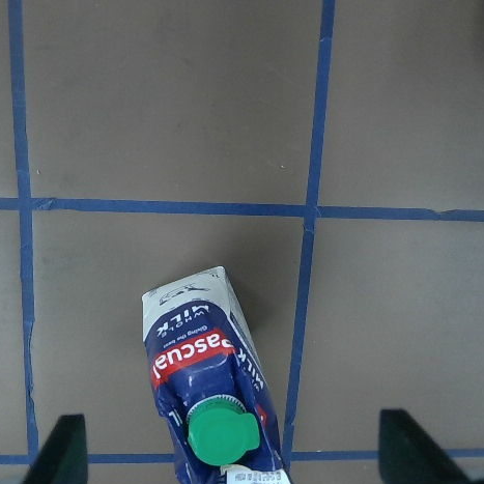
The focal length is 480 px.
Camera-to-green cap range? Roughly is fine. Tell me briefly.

Roughly 236 mm.

